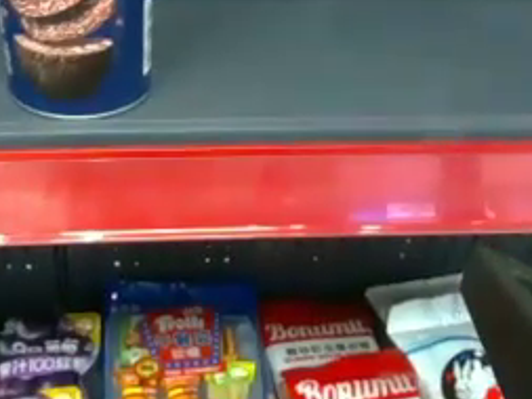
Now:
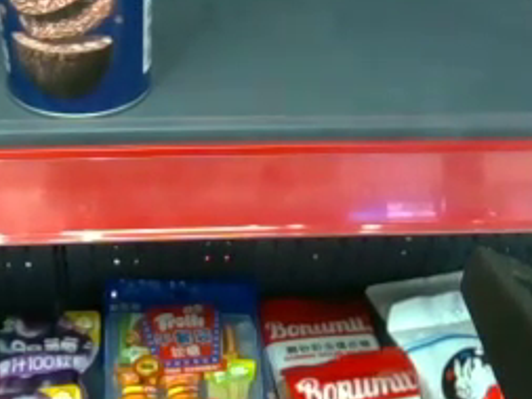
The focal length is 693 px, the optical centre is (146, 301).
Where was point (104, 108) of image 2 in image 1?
[104, 109]
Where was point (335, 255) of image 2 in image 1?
[334, 256]
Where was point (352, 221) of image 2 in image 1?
[352, 222]
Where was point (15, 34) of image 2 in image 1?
[17, 36]
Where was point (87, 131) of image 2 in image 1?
[88, 132]
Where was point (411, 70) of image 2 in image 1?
[409, 72]
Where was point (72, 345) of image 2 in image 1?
[73, 347]
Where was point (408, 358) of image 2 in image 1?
[408, 359]
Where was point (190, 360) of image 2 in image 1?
[190, 361]
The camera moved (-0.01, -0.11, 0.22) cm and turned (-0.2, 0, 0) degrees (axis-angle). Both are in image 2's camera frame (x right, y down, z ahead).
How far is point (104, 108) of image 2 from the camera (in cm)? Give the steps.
Same point in image 1: (104, 109)
Lens distortion: small
With the camera's turn undone = (104, 109) rotated by (0.2, 0, 0) degrees = (104, 106)
Parallax in y = 106 - 108 = -2 px, too small to triangulate
Depth: about 29.3 cm
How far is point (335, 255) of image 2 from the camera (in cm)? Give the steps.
Same point in image 1: (334, 256)
Lens distortion: small
With the camera's turn undone = (334, 256) rotated by (0.2, 0, 0) degrees = (334, 254)
Parallax in x = 334 - 335 = -1 px, too small to triangulate
Depth: about 75.0 cm
